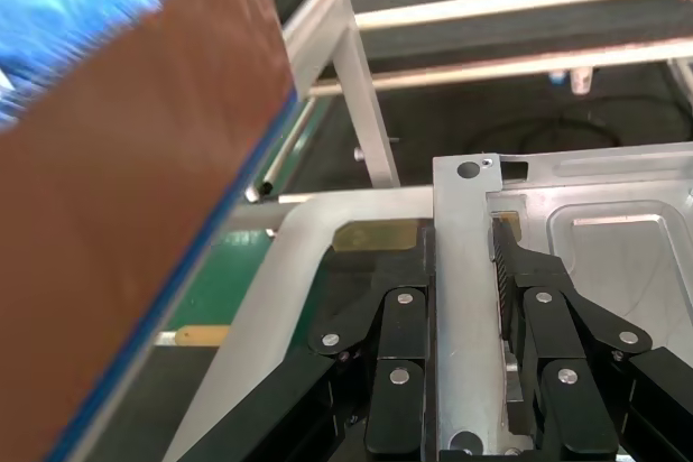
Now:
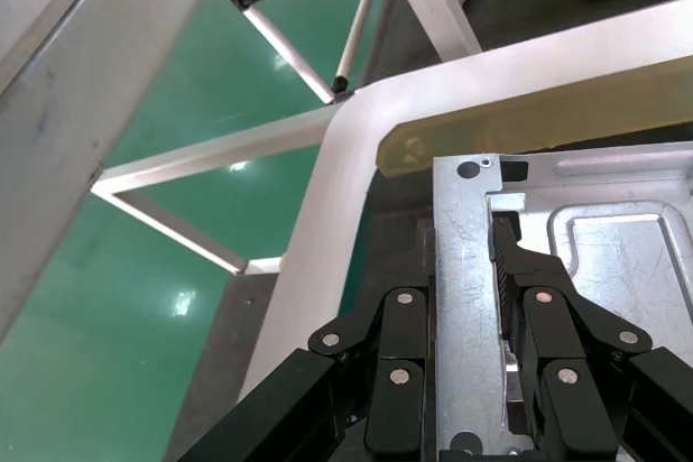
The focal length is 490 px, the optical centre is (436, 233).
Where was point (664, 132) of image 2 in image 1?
hidden
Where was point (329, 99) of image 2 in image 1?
[254, 199]
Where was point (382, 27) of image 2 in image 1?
[308, 151]
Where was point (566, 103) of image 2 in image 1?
hidden
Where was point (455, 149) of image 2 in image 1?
[388, 241]
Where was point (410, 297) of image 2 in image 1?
on the gripper
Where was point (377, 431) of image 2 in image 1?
on the gripper
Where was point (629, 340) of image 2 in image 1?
on the gripper
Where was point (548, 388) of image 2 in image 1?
on the gripper
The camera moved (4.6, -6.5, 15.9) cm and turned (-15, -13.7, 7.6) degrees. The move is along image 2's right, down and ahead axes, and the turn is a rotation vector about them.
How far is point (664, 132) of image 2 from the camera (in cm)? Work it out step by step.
Same point in image 1: hidden, so can't triangulate
Depth ≈ 23.3 cm
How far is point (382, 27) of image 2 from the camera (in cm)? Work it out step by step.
Same point in image 1: (308, 151)
Lens distortion: small
Without the rotation = (308, 151) rotated by (15, 13.7, -7.6) degrees = (404, 27)
Parallax in x = 404 − 382 = 22 px
Pixels from centre = 404 − 436 = -32 px
Depth = (focal length × move right − pixels from centre × move ahead) ÷ parallax = (490 × 4.6 − (-32) × 15.9) ÷ 22 = (2254 − (-508.8)) ÷ 22 = 2762.8 ÷ 22 = 125.6 cm
